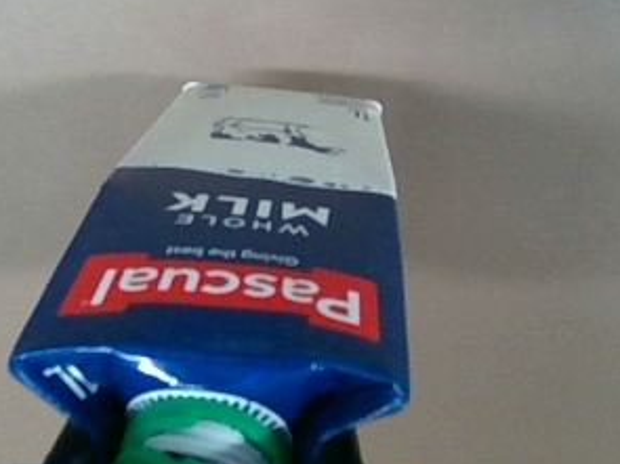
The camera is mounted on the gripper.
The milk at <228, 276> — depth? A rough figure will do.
15 centimeters, roughly.
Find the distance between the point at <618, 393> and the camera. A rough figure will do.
Depth: 43 centimeters.
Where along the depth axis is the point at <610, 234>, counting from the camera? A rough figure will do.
Around 40 centimeters.
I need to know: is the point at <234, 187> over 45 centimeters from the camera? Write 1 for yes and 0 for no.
0
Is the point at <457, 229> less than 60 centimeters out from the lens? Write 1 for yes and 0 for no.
1
